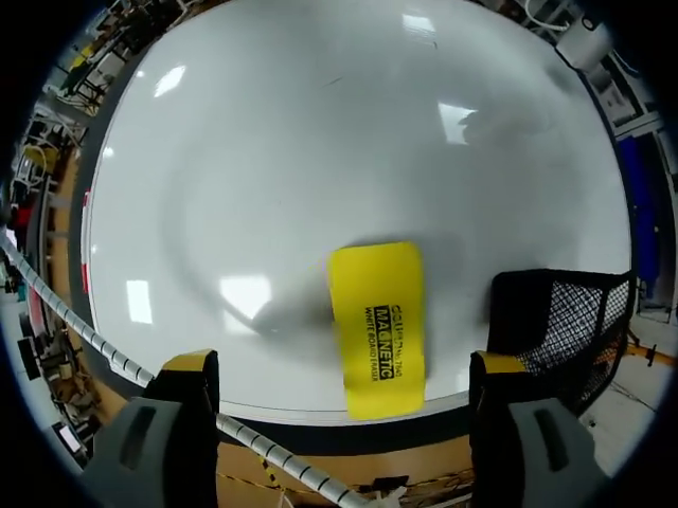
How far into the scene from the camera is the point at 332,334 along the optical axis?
0.141 m

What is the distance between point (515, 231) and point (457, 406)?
0.502 ft

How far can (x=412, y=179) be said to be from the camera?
138mm

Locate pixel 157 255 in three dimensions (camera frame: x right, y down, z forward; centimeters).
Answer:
(-15.9, -0.3, 14.0)

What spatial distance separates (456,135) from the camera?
137 millimetres

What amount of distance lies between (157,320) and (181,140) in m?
0.162

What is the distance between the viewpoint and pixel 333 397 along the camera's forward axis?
5.58 inches

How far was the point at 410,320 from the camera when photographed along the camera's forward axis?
4.65 inches

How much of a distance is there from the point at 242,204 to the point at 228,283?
5.5 cm

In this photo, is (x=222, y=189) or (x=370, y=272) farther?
(x=222, y=189)

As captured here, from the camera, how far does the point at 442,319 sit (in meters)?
0.140

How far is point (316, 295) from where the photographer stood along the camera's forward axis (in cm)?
14.0

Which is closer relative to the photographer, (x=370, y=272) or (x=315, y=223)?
(x=370, y=272)

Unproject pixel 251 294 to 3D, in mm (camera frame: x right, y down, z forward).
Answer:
(-63, 24, 140)

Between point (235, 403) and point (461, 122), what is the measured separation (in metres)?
0.297

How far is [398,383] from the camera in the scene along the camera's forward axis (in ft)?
0.384

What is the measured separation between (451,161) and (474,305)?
10.5 cm

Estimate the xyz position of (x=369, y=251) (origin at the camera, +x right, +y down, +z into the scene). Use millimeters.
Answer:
(13, -4, 118)

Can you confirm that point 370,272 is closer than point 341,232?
Yes

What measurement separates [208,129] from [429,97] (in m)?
0.184

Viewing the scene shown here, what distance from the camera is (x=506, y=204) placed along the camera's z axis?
138 millimetres
